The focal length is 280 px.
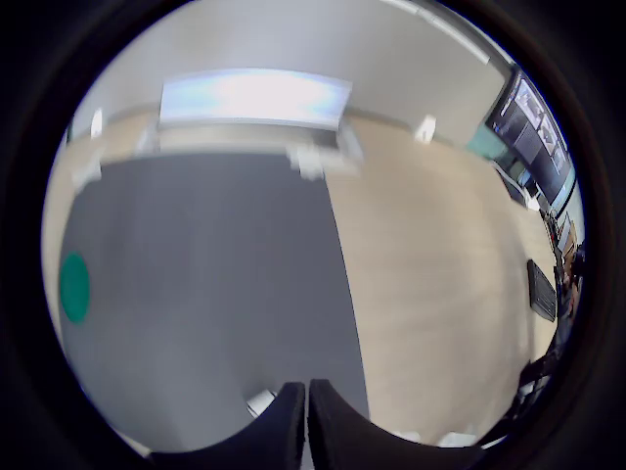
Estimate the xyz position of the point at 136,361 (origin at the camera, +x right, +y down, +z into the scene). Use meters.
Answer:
(-0.158, 0.105, 0.156)

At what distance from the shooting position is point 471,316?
298mm

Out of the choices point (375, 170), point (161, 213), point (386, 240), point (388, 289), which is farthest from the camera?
point (375, 170)

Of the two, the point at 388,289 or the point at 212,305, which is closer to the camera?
the point at 212,305

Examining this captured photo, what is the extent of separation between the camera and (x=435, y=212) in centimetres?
37.3

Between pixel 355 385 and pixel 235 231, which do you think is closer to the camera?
pixel 355 385

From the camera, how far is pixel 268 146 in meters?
0.343

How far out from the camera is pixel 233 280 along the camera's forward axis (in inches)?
9.13

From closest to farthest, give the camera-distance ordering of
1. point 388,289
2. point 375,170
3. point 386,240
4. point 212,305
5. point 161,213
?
1. point 212,305
2. point 161,213
3. point 388,289
4. point 386,240
5. point 375,170

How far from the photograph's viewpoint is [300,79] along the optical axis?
344mm

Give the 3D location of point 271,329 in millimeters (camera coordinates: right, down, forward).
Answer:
(-37, 72, 220)

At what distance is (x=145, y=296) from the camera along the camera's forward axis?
19.3 centimetres

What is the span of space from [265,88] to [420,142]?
1.049 ft

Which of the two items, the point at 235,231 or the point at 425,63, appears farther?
the point at 425,63

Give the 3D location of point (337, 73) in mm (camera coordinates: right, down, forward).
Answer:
(35, -268, 352)

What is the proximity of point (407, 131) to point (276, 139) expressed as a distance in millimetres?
283

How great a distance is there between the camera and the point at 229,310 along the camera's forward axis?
0.217 m

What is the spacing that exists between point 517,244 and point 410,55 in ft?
1.547

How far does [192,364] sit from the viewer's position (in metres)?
0.180

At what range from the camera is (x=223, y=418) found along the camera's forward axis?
162 millimetres

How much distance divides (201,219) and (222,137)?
0.158 m

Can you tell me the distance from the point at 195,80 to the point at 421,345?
0.463 metres

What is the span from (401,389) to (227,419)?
0.170 metres
